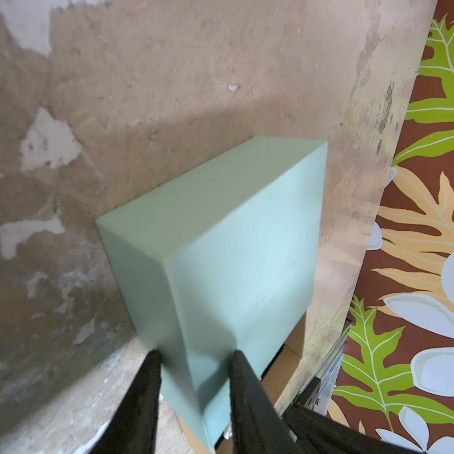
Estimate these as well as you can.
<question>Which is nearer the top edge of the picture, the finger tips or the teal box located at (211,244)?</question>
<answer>the teal box located at (211,244)</answer>
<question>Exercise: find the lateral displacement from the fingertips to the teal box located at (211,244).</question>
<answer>right 0.4 centimetres</answer>
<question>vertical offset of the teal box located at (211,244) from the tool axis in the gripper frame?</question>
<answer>up 5.3 centimetres</answer>
